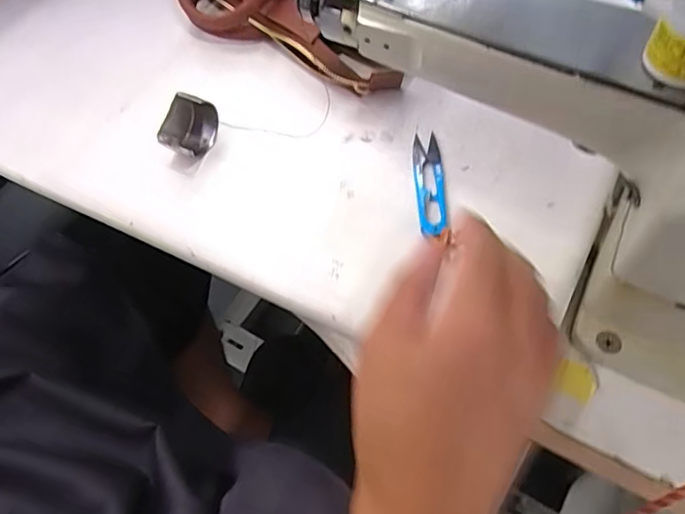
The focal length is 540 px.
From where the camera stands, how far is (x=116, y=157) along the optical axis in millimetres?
445

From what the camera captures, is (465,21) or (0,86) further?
(0,86)

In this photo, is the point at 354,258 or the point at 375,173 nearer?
the point at 354,258

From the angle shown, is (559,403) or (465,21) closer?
(465,21)

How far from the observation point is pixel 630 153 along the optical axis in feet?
0.92

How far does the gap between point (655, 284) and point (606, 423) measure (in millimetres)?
92

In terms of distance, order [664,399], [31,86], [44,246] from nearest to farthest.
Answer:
[664,399], [31,86], [44,246]

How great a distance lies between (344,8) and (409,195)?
0.14 m

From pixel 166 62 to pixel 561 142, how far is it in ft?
1.16

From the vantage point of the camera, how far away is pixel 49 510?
395 mm

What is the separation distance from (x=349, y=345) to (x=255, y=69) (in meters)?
0.27

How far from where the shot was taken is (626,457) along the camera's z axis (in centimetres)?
32.0

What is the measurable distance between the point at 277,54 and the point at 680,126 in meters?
0.35

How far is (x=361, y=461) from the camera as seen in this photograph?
0.22 meters

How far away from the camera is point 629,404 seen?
0.34m

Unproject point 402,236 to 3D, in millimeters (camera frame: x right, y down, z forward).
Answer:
(42, -14, 378)

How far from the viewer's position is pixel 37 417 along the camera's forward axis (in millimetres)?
458

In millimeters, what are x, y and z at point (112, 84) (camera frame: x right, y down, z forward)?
(-209, -157, 493)

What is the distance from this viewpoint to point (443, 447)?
20.8cm

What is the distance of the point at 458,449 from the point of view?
207 mm

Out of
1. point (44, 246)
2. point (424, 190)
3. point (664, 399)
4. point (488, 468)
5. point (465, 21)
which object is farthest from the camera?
point (44, 246)

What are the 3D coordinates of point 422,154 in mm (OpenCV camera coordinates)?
(62, -79, 419)

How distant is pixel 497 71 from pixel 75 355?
0.47m
